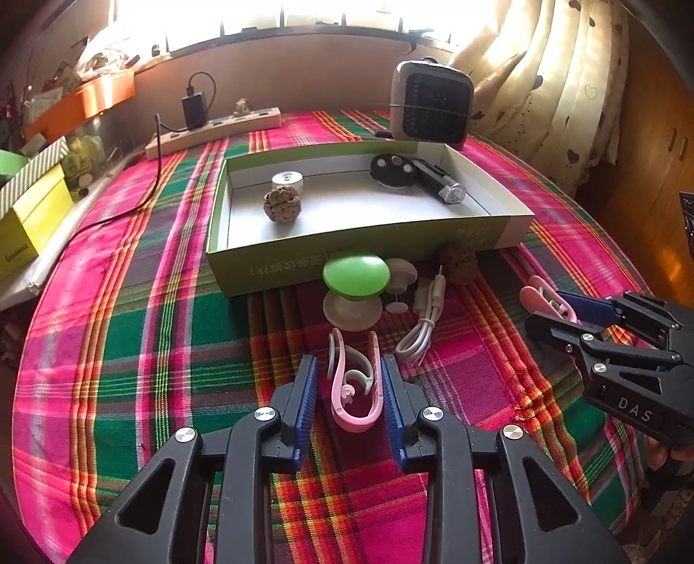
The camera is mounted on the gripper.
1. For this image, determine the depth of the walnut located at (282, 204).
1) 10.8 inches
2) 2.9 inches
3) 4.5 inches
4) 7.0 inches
4
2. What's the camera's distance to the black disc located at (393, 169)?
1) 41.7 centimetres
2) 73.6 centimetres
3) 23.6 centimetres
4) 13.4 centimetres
3
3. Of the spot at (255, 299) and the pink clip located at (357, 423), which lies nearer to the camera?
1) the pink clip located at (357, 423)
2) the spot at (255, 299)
1
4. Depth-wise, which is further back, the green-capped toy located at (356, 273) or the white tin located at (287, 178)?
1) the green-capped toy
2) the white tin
2
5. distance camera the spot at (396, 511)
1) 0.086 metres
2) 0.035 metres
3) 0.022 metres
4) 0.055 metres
1
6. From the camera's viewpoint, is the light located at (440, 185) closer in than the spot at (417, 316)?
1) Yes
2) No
2
